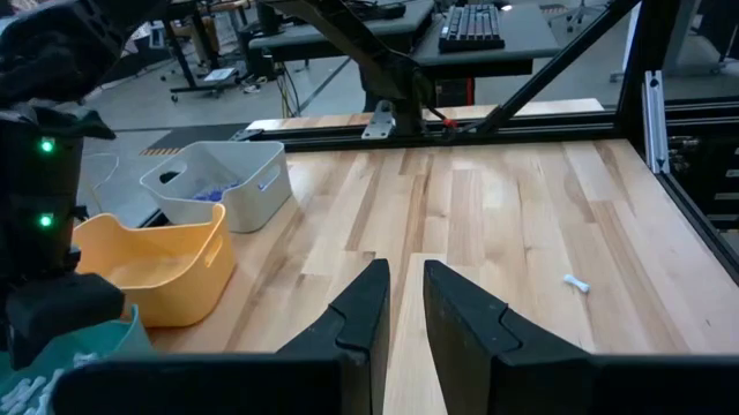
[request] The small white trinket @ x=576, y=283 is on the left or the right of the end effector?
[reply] right
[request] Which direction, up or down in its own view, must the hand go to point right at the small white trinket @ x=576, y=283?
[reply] down
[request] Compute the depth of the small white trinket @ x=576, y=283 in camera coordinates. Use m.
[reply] 0.381
